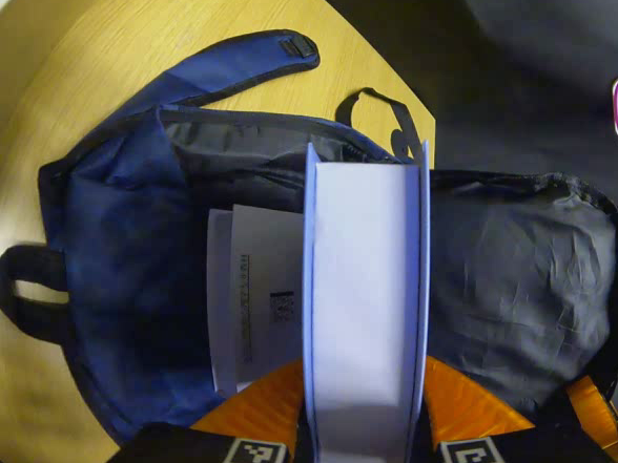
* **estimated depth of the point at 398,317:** 96 millimetres
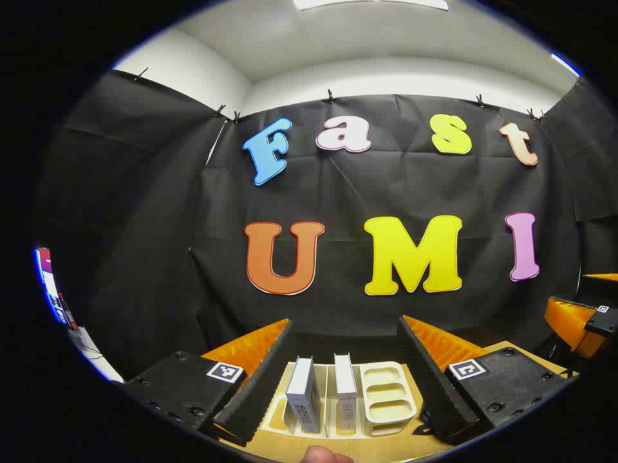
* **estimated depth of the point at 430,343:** 85 millimetres
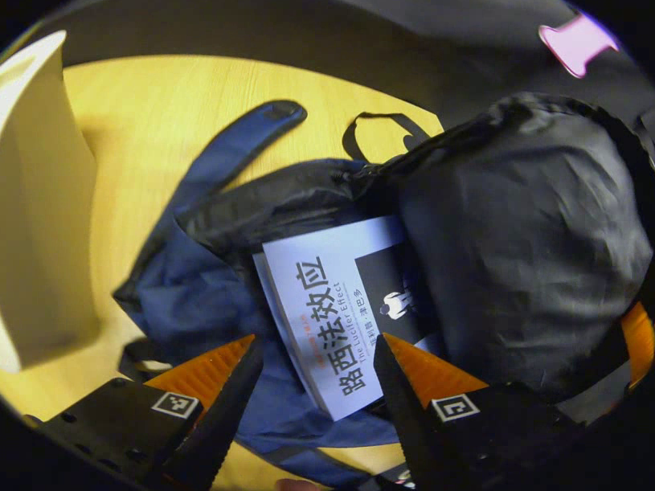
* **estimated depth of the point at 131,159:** 198 millimetres
